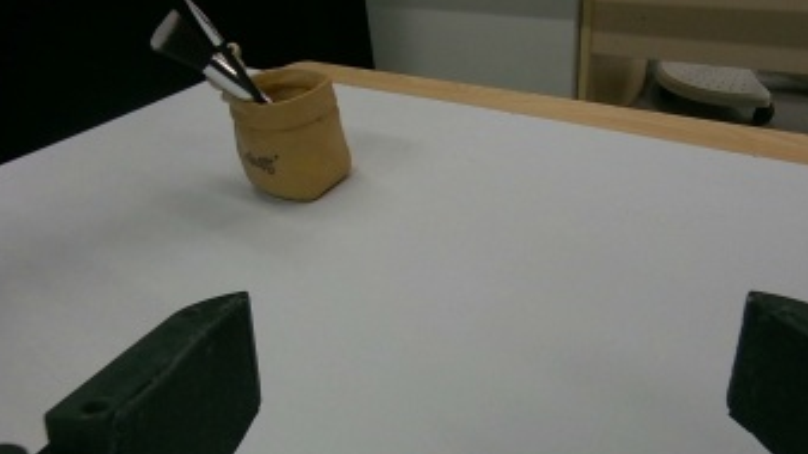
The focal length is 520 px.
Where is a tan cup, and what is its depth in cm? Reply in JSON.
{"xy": [290, 135], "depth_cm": 35.7}
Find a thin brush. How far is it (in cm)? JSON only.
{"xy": [178, 41], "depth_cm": 31.0}
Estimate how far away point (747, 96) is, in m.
1.634
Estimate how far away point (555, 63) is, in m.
1.470
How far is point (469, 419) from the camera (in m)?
0.228
